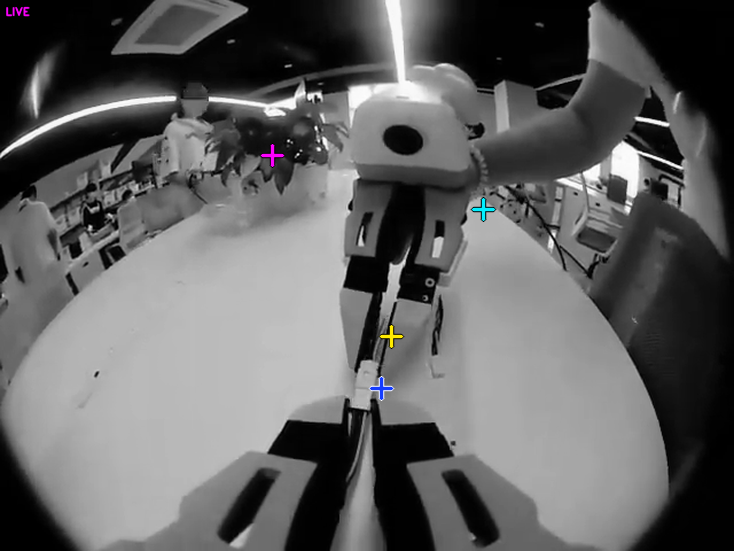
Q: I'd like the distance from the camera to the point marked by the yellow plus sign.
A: around 13.6 centimeters
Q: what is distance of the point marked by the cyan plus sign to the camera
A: around 53.1 centimeters
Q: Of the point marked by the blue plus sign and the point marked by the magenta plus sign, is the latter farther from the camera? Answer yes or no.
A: yes
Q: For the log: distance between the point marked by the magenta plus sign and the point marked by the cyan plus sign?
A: around 51.7 centimeters
